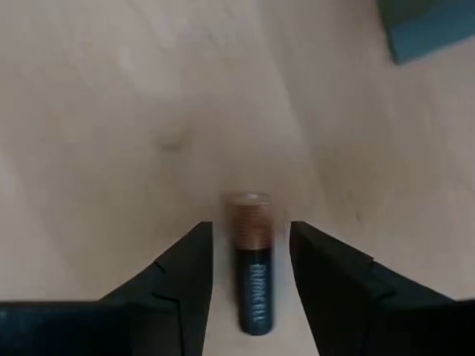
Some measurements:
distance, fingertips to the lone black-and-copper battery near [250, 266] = 1 centimetre
